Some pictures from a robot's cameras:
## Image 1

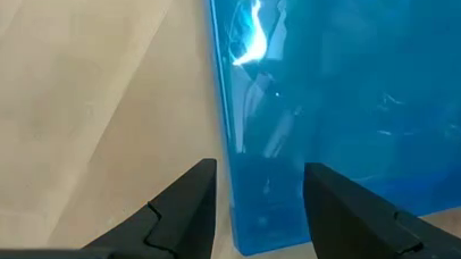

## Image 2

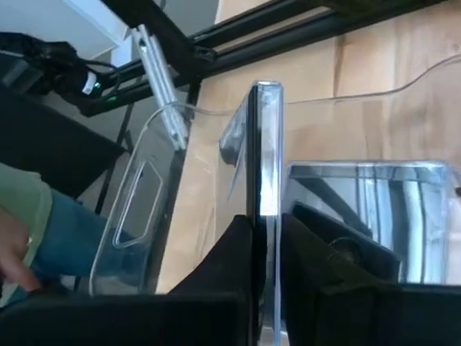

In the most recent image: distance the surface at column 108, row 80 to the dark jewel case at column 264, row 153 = 54.0 centimetres
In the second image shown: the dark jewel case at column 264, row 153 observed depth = 9.2 centimetres
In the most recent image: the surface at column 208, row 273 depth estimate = 6.4 centimetres
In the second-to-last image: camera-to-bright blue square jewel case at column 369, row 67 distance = 14.5 centimetres
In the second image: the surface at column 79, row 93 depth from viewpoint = 53.4 centimetres
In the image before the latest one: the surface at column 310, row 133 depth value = 14.1 centimetres
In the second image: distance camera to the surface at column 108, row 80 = 55.5 centimetres
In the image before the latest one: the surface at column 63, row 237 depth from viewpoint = 12.8 centimetres
